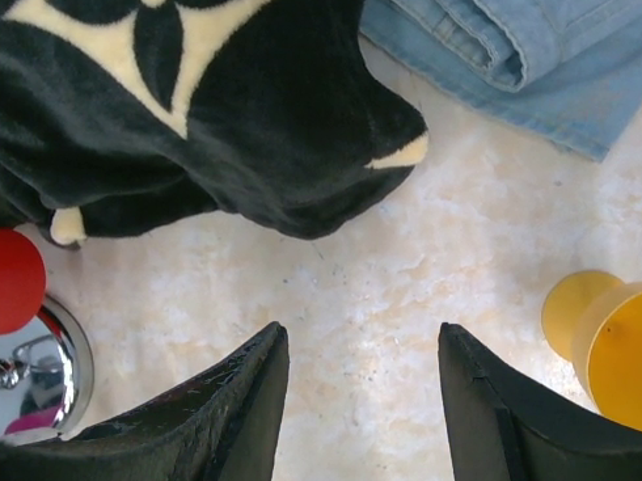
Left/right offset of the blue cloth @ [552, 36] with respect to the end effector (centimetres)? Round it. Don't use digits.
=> thirteen centimetres to the right
